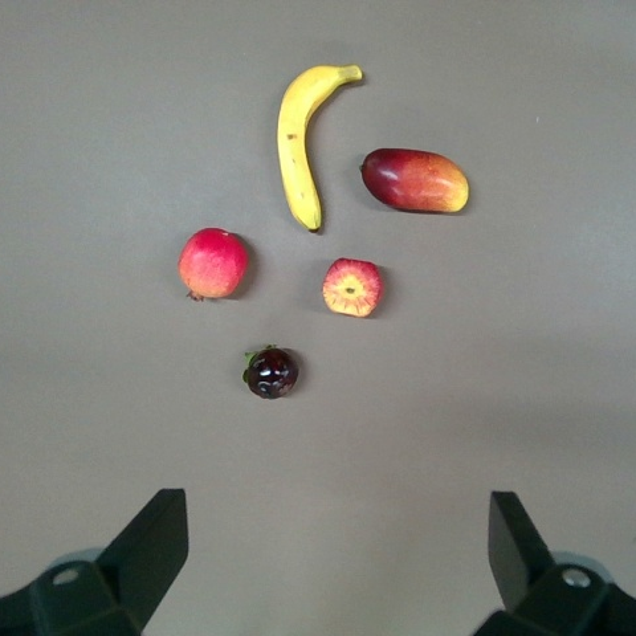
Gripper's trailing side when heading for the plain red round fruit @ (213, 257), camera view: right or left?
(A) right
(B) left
(A) right
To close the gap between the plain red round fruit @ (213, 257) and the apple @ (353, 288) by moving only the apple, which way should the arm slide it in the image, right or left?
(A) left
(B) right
(A) left
